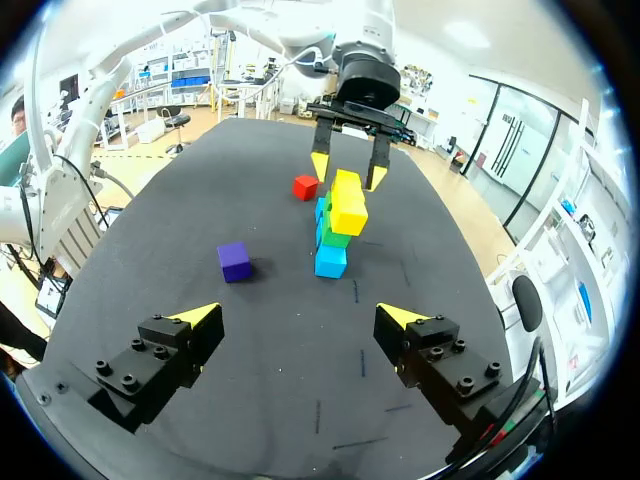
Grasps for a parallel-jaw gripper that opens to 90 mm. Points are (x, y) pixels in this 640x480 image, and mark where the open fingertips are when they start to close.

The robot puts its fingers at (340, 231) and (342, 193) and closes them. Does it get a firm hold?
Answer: No

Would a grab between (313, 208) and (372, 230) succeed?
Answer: Yes

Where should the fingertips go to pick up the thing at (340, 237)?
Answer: [[308, 202], [373, 221]]

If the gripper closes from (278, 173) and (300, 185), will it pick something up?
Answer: No

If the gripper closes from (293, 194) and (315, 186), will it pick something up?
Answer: Yes

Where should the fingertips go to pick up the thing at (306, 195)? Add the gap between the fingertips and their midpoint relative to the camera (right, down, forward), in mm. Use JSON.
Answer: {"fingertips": [[284, 184], [324, 196]], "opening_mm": 73, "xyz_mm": [-4, -74, 364]}

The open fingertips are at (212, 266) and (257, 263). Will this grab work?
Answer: Yes

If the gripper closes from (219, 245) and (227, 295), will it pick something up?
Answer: Yes

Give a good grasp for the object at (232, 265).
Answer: [[212, 271], [256, 261]]

